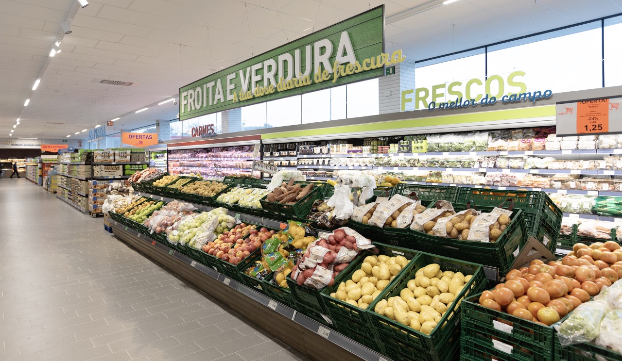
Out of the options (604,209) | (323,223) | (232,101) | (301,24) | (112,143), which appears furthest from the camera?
(112,143)

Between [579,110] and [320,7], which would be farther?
[320,7]

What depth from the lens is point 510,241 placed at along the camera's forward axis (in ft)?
6.92

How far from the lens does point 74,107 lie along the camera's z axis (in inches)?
619

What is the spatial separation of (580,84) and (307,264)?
265 inches

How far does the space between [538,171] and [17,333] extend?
6061 millimetres

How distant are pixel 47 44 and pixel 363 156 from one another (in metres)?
7.05

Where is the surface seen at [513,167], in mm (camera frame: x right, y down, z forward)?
(2825, -187, 5016)

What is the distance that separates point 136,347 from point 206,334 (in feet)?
1.84

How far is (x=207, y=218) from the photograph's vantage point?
15.9 ft

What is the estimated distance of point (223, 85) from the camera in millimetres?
5238

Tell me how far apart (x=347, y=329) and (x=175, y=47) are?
24.7ft

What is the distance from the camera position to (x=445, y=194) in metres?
2.96

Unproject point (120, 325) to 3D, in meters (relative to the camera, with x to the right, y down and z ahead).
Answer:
(-1.80, 1.37, 3.40)

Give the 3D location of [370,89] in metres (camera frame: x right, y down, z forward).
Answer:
(1.62, -2.50, 9.86)

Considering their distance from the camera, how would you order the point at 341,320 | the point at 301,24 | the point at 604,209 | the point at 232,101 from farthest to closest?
the point at 301,24
the point at 232,101
the point at 604,209
the point at 341,320

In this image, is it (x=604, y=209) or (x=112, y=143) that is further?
(x=112, y=143)

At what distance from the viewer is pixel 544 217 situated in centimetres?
246

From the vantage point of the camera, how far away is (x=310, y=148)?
8.21 meters

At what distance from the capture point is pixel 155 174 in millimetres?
7527

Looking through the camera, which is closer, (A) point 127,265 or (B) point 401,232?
(B) point 401,232

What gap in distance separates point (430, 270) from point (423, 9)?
5.27 metres

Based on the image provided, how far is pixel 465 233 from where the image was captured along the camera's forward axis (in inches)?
86.7
